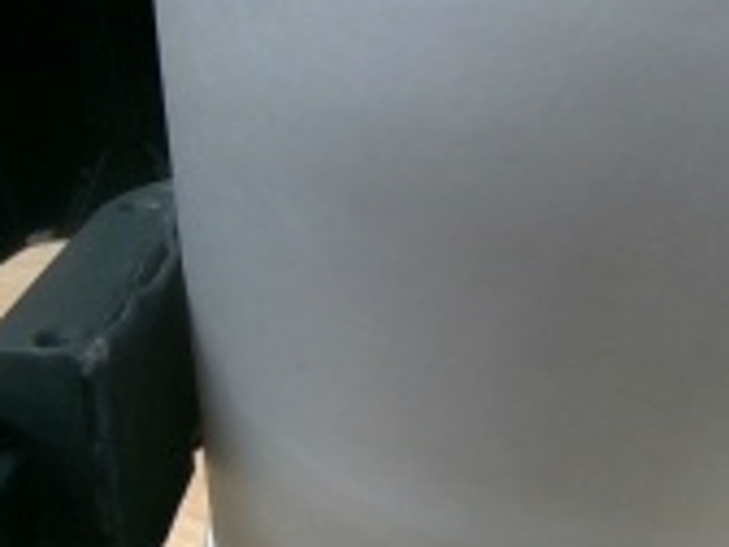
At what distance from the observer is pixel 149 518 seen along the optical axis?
0.257 feet

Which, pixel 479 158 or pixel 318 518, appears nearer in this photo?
pixel 479 158

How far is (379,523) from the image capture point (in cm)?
6.9

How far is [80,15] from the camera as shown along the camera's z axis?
1374mm

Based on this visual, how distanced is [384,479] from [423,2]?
0.034m

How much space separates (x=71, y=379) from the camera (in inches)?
2.68

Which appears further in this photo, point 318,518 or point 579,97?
point 318,518

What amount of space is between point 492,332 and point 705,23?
0.072ft

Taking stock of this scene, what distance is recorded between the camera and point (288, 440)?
0.070 m

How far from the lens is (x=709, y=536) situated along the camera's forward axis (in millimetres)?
70

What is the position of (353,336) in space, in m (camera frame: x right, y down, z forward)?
(-0.001, 0.004, 0.061)

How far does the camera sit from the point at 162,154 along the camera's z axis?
5.024 feet

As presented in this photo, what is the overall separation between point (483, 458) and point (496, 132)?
0.077 feet

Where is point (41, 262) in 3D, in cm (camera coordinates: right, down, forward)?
(-18.1, -0.7, 54.6)

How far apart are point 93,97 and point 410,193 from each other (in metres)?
1.488

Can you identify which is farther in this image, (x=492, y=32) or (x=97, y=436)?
(x=97, y=436)

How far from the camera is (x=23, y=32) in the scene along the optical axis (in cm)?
134.6

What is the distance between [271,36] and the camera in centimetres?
5.4

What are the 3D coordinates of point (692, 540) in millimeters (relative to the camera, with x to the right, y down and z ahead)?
(24, 19, 69)
